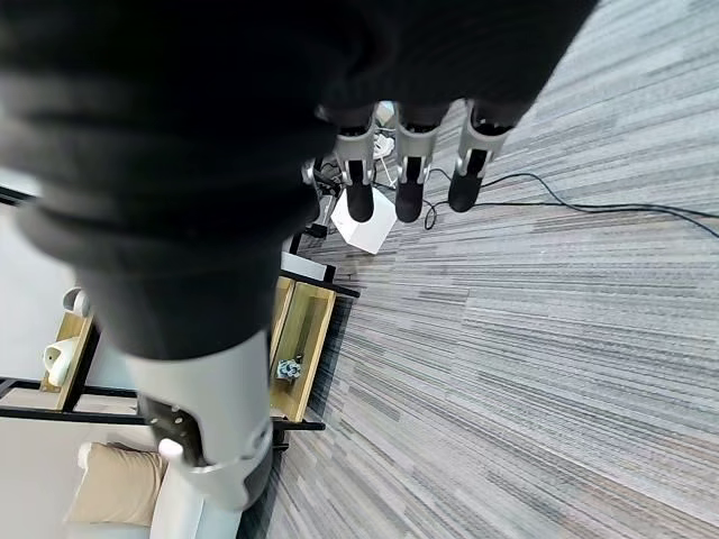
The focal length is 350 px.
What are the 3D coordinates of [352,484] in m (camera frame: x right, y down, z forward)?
(0.026, 0.626, 1.111)

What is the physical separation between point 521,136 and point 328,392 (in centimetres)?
108.2

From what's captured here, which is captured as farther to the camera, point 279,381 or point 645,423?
point 279,381

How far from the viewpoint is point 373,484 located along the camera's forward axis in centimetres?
103.5

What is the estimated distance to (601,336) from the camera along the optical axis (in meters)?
0.638

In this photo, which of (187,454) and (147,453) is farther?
(147,453)

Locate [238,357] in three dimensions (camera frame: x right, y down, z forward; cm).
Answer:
(-2.1, 1.4, 7.0)

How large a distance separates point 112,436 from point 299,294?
1108 millimetres

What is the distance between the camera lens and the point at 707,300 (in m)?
0.527

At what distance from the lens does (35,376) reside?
1.166 m

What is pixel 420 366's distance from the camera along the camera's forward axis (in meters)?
1.004

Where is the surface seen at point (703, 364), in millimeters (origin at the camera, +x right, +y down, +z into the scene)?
(528, 115, 509)

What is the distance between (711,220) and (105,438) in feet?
7.072

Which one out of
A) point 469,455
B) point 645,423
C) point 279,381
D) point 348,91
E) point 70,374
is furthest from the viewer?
point 279,381

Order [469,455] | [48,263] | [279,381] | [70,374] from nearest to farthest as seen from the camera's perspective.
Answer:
1. [469,455]
2. [70,374]
3. [48,263]
4. [279,381]

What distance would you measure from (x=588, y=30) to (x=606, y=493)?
1.002m

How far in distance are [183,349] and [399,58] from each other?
0.067m

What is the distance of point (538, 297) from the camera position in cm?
76.3

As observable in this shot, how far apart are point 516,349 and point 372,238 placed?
713mm

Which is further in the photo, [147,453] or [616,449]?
[147,453]

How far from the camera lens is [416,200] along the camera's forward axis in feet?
0.589

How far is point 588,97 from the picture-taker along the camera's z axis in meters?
0.791

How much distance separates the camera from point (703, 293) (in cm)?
53.1
